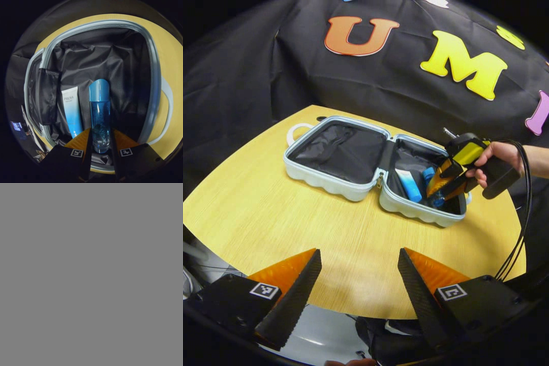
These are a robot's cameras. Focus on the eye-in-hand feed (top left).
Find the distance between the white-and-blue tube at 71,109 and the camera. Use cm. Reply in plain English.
Depth: 17.1 centimetres.
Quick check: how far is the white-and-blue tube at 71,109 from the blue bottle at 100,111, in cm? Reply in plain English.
7.4 centimetres
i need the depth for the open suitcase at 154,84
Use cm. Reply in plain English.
Somewhere near 7.9 centimetres.
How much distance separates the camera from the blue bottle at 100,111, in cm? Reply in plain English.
12.6 centimetres from the camera.
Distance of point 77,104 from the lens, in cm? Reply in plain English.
I'd say 17.2 centimetres.
